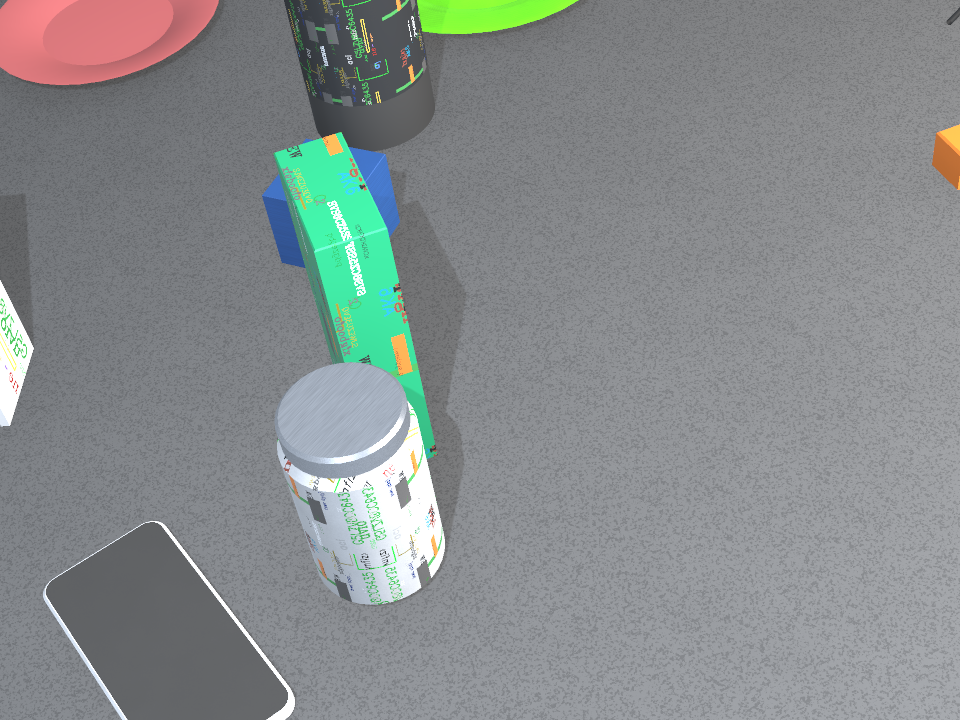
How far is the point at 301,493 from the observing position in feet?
2.355

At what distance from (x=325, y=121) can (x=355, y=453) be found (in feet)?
1.339

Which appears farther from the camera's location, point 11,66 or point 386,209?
point 11,66

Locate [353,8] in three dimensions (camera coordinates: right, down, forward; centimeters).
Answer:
(-8.2, -22.7, 95.8)

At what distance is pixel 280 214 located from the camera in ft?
3.074

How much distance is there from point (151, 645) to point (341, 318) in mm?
198

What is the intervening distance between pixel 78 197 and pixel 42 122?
10.3cm

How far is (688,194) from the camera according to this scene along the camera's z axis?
38.24 inches

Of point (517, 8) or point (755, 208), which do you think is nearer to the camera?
point (755, 208)

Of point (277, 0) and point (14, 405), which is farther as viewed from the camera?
point (277, 0)

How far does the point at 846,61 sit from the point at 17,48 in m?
0.637

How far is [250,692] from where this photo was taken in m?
0.743

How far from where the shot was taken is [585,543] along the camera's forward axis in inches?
31.13

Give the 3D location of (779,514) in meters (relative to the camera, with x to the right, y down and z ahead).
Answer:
(0.160, 0.082, 0.788)

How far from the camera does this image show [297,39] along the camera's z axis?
998 mm

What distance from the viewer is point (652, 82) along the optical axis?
1058 mm

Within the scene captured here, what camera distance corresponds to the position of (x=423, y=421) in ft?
2.692
